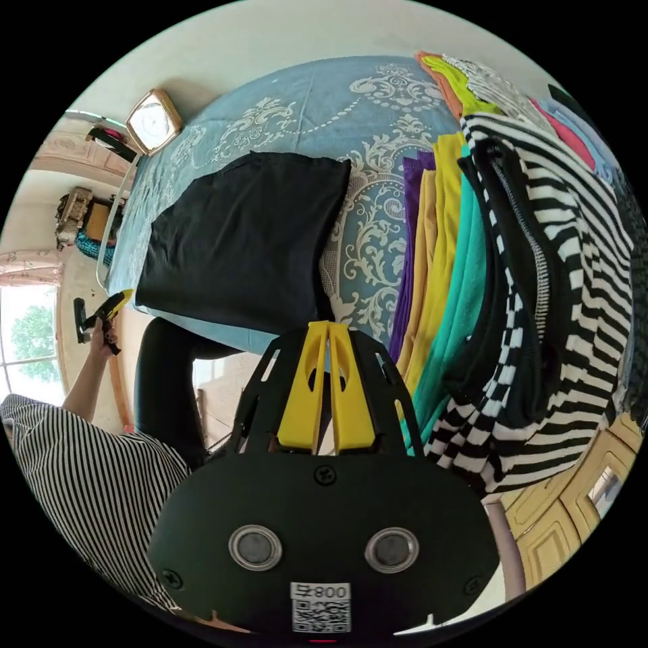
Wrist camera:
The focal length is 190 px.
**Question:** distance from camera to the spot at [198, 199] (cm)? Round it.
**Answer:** 35 cm

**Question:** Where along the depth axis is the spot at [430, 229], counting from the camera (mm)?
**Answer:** 196 mm

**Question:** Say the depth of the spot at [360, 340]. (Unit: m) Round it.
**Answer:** 0.10 m

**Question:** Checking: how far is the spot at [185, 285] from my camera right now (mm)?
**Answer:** 362 mm

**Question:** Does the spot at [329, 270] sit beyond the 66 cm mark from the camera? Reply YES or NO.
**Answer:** NO

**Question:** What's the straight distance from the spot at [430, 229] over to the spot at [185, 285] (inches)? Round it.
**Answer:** 19 in

